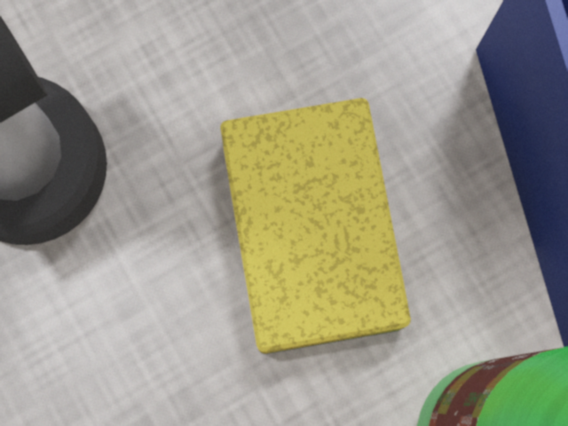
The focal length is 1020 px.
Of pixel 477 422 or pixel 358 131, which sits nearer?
pixel 477 422

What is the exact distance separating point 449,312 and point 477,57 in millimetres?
135

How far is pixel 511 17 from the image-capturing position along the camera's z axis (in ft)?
1.518

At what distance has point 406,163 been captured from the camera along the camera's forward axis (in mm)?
525

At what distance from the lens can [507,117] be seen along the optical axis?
1.668 ft

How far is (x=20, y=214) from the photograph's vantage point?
0.484 m

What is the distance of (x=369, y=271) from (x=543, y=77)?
119mm

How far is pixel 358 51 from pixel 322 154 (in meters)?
0.074

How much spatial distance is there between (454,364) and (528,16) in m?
0.175

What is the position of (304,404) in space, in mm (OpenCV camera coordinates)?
(10, 94, 503)

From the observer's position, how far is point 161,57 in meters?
0.534

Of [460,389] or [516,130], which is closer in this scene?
[460,389]

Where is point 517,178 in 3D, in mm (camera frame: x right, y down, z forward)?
(118, -17, 516)

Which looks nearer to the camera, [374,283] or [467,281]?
[374,283]

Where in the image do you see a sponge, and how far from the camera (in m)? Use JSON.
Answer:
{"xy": [314, 225], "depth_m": 0.485}

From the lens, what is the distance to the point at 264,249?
1.586ft

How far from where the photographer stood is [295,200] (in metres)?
0.488

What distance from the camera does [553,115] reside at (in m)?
0.439
